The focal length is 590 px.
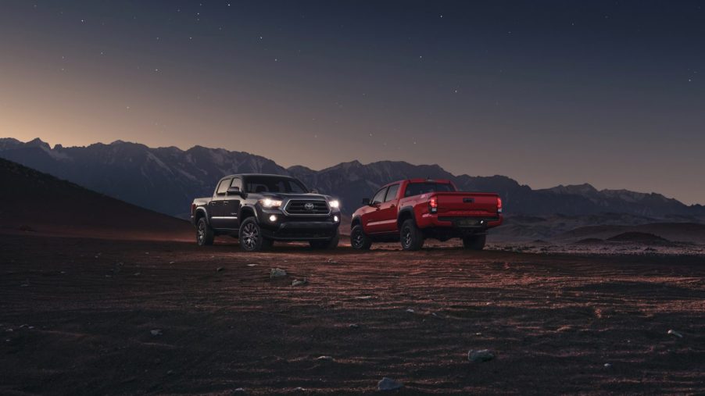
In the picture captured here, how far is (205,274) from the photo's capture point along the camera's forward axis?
36.5 ft

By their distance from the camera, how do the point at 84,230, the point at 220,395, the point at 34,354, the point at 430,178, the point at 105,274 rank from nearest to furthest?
the point at 220,395 < the point at 34,354 < the point at 105,274 < the point at 430,178 < the point at 84,230

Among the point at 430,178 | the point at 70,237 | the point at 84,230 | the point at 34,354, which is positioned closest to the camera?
the point at 34,354

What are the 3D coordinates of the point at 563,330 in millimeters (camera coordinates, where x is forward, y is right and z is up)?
(6367, 2285, -1433)

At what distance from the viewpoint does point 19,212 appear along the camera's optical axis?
35.0 metres

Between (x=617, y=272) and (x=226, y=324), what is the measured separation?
894cm

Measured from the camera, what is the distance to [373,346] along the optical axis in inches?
227

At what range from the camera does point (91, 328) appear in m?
6.50

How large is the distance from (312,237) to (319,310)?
416 inches

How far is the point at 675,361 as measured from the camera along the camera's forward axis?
5336mm

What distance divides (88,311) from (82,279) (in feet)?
11.1

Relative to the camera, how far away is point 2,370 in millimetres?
5293

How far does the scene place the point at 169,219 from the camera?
41.7 metres

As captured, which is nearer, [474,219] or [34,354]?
[34,354]

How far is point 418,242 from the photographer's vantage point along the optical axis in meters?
16.6

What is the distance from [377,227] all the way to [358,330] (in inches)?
488

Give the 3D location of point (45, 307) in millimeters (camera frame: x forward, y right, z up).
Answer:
(7684, -4015, -1432)

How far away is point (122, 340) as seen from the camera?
605 cm

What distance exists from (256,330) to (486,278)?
18.6 ft

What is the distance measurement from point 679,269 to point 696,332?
7523mm

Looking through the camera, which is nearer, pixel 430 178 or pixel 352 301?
pixel 352 301

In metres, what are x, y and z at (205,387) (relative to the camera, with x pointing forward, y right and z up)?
(4.77, -1.19, -1.54)
